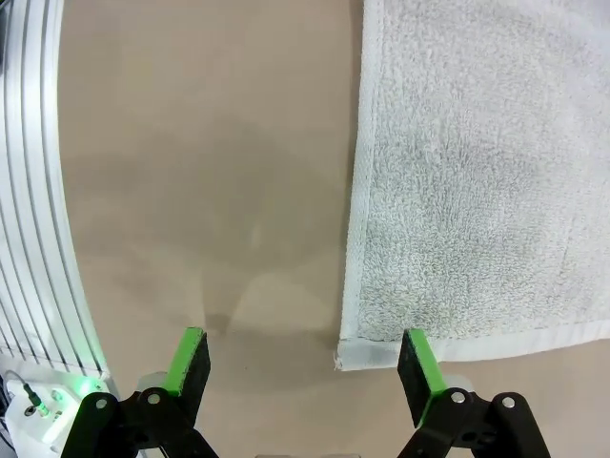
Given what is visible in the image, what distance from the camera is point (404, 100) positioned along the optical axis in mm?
118

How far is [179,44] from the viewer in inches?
4.37

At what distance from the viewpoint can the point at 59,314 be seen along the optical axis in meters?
0.317

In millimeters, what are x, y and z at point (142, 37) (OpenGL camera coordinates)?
(-65, 78, -109)

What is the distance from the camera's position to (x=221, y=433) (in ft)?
0.592

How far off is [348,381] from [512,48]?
0.172m

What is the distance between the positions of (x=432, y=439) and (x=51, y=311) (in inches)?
16.07

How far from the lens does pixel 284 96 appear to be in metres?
0.119

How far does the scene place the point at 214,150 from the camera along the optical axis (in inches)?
4.94

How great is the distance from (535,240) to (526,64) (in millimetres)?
80

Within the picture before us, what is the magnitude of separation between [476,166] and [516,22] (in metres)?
0.067

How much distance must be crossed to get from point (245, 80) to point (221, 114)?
0.015 m

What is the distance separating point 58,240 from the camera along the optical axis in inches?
11.20

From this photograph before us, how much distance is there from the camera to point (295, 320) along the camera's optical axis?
150mm

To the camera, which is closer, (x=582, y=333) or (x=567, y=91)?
(x=567, y=91)

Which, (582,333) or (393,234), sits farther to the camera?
(582,333)

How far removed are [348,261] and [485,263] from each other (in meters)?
0.063

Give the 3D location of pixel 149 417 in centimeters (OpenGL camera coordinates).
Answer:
(-4.4, -5.0, -8.0)

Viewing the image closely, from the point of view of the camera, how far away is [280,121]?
122 mm

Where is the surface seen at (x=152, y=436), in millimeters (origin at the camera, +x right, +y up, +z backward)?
(-42, -54, -76)
